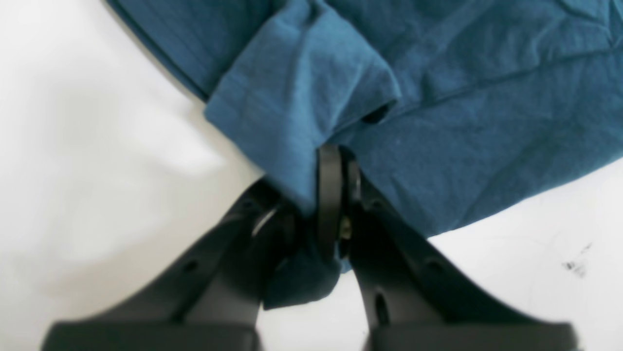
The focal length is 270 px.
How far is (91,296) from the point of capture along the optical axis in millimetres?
119

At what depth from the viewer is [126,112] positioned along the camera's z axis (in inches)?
4.32

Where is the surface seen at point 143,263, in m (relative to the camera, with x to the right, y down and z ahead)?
(-0.077, 0.038, 0.116)

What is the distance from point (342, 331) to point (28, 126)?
157 millimetres

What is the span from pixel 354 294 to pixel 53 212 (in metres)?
0.135

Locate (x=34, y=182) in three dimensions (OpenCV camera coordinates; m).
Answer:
(-0.119, 0.002, 0.110)

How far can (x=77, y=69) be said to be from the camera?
0.350 feet

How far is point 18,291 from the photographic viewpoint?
0.381 feet

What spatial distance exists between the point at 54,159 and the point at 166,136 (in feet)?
0.159

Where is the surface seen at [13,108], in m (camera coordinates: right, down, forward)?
(-0.122, -0.028, 0.104)

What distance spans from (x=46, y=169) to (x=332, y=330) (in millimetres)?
140

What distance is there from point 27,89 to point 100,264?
0.257 ft

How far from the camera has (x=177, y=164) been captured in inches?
4.41

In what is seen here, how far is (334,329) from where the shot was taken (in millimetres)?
115

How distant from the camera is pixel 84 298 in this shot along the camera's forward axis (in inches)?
4.67

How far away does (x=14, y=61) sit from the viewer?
102 mm

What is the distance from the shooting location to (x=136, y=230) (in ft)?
0.377
